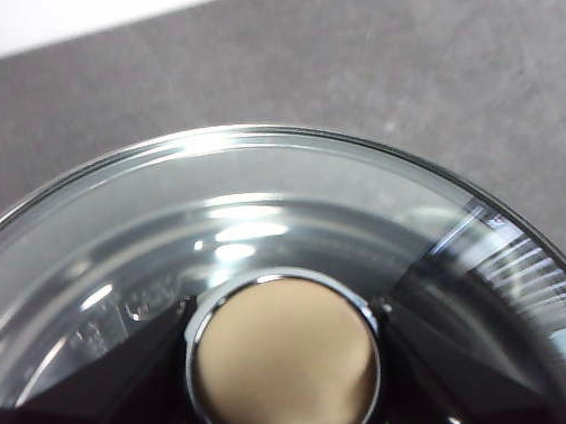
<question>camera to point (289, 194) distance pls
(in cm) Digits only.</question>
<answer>18.8</answer>
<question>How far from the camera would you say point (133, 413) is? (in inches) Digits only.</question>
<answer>3.4</answer>
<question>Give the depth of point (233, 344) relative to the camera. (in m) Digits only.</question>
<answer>0.102</answer>
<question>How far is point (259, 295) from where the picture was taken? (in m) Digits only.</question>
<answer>0.107</answer>
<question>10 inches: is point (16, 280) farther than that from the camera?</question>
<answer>No</answer>
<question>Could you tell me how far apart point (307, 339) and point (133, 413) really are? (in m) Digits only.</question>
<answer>0.035</answer>
